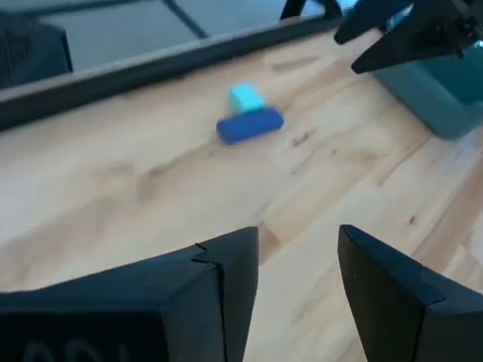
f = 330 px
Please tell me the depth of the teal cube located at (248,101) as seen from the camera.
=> 36.8 centimetres.
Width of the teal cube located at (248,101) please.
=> 3.4 centimetres.
